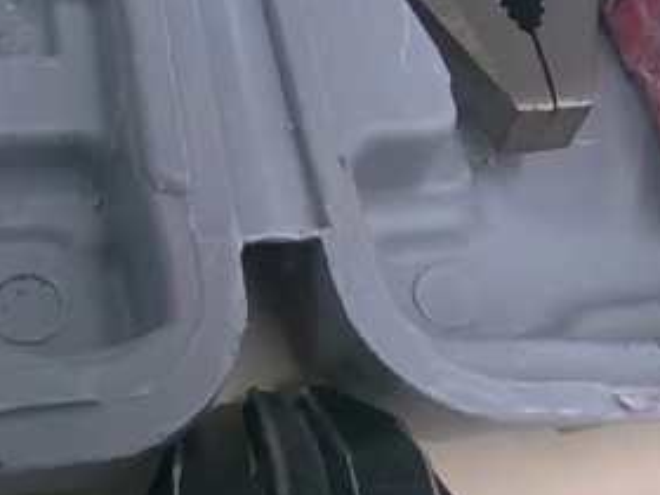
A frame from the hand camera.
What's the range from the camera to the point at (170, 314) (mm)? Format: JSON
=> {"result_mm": 81}
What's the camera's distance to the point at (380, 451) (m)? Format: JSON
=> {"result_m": 0.077}
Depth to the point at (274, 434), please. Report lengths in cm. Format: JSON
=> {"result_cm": 7.7}
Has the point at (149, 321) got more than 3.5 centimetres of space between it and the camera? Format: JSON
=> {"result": true}
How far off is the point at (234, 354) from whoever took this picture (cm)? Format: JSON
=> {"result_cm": 7.9}
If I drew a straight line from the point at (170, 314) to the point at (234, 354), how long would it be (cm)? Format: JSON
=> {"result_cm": 0.7}
